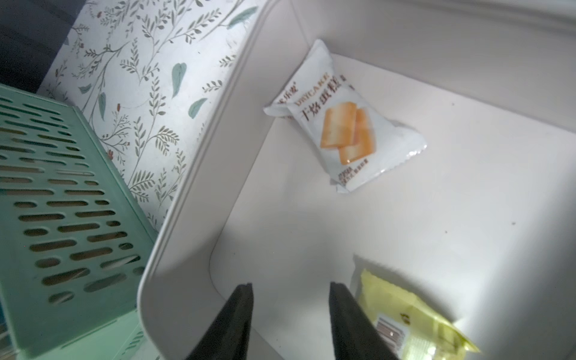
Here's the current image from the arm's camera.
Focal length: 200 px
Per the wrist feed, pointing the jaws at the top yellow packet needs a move down.
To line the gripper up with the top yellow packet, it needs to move 66 millimeters to the right.
